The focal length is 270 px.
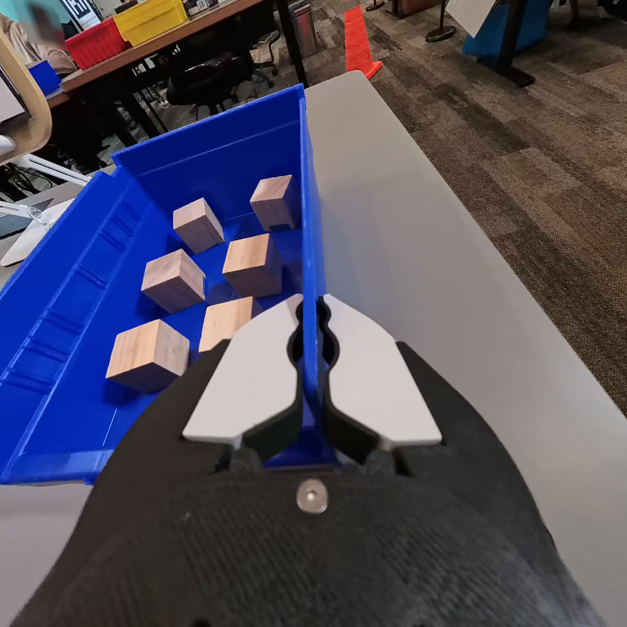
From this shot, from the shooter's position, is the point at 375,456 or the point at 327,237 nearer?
the point at 375,456

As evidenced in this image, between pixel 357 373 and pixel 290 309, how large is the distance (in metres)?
0.04

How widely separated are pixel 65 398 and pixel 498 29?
9.130 ft

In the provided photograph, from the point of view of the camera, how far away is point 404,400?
0.245 ft

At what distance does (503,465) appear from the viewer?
6.0 centimetres

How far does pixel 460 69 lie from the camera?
1906mm

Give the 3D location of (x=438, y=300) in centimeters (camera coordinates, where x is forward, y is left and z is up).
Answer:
(20.0, -9.4, 0.9)

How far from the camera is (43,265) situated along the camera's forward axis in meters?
0.20

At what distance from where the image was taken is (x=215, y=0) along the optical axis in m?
1.30

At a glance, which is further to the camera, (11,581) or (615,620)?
(11,581)

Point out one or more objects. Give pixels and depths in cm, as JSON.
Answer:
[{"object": "blue plastic bin", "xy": [308, 187], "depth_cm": 15.2}]

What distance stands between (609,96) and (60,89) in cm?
279.2

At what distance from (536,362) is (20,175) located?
99.78 inches

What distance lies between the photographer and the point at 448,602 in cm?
3.9

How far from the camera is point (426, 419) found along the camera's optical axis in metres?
0.07

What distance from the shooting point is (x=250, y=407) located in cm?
7.2

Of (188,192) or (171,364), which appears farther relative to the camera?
(188,192)

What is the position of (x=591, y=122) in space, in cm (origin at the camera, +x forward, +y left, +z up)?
(125.9, -132.8, 90.7)
